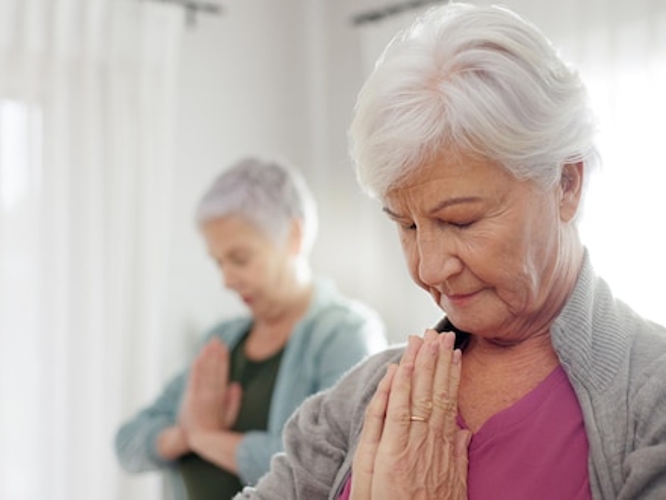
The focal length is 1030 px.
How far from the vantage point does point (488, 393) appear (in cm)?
124

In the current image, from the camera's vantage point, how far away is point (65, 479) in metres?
2.97

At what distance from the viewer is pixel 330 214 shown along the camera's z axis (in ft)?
12.3

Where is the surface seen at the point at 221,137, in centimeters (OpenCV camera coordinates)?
(-39, -40, 361)

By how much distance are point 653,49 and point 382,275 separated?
1172 mm

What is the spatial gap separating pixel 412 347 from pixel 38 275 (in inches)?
77.8

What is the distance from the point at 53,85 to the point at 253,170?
0.88 meters

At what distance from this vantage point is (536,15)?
2972 mm

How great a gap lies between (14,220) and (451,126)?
2.07 m

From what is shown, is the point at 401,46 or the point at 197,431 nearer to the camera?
the point at 401,46

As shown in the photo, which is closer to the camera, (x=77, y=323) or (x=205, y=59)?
(x=77, y=323)

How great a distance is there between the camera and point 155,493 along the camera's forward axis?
3.22 metres

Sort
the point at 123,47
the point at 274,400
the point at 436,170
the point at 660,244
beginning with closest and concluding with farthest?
1. the point at 436,170
2. the point at 274,400
3. the point at 660,244
4. the point at 123,47

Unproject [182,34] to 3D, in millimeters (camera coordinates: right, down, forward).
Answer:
(-491, -704, 3361)

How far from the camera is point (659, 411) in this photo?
1048 millimetres

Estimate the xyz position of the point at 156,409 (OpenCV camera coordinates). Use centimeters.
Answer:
(-44, 40, 257)

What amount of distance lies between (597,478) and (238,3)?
2952 mm

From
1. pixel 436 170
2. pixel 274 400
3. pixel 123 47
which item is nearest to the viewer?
pixel 436 170

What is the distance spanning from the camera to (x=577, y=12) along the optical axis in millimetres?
2891

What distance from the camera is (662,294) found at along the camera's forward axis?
8.67 ft

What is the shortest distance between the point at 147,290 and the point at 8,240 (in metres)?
0.45

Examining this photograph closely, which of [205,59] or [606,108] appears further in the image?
[205,59]

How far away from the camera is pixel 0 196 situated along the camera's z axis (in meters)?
2.87
